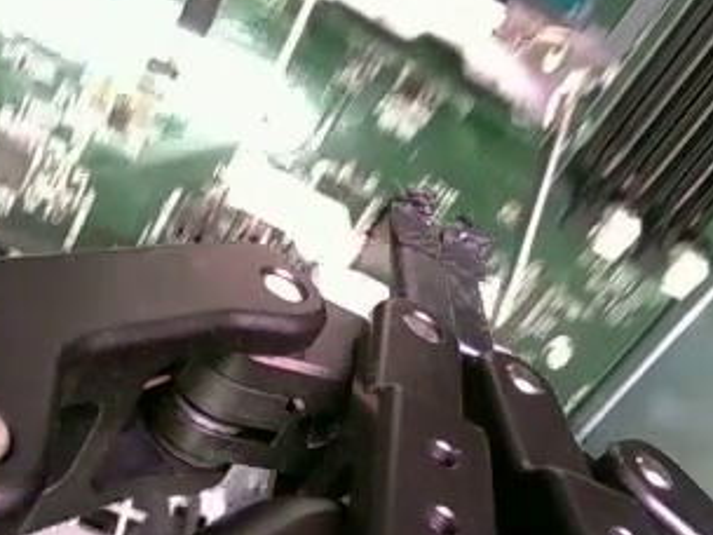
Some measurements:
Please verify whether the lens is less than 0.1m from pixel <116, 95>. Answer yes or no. No.
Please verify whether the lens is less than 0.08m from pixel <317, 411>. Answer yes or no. No.
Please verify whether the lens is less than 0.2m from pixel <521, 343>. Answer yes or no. No.
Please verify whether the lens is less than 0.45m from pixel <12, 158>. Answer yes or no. Yes.
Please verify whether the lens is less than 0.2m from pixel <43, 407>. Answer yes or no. Yes.
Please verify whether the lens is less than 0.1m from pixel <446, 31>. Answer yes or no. No.
